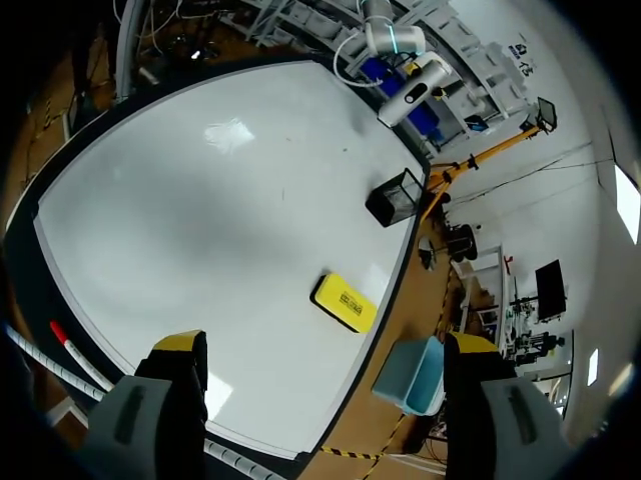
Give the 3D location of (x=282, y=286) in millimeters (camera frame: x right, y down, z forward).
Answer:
(-59, 57, 283)

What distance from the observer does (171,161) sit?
23.0cm

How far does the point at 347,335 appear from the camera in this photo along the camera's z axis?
316 millimetres

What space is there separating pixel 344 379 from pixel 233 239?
0.887 ft

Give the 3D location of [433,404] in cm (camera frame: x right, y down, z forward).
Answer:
(82.1, 122.2, 110.8)

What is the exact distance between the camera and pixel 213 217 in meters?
0.252

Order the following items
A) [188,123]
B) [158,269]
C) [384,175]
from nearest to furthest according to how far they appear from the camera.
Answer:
[158,269] < [188,123] < [384,175]

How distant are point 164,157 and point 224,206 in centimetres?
13.0

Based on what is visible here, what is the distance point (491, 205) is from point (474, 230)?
484 millimetres

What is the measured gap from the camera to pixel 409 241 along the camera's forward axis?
0.488 m

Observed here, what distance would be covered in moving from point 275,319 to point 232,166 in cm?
23.3

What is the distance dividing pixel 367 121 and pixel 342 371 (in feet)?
2.122

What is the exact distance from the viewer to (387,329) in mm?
1435

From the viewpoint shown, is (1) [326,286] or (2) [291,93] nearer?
(1) [326,286]

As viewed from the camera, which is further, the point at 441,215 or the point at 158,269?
the point at 441,215

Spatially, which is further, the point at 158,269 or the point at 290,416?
the point at 290,416

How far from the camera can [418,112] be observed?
56.43 inches

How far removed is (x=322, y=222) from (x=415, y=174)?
1.499ft

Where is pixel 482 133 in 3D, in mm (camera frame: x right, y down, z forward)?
(1375, -980, 1278)

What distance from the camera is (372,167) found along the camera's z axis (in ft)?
1.604

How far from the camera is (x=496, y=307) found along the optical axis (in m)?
2.290

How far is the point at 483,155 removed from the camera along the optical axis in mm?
1391

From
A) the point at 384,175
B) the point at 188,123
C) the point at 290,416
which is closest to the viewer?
the point at 290,416
